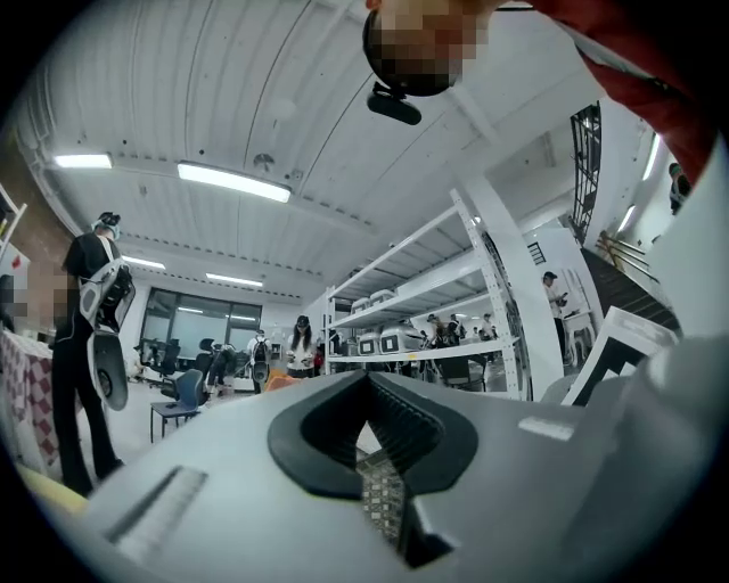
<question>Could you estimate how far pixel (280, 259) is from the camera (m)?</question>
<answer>3.14 m.</answer>
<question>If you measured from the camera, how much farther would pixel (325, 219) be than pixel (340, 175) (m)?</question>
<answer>0.35 m.</answer>
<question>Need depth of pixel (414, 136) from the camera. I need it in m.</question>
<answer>1.26 m.</answer>
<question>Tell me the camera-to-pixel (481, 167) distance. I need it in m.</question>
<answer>1.21 m.</answer>
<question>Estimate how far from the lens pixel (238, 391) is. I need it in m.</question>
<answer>3.32 m.</answer>
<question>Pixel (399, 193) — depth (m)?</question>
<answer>1.92 m.</answer>
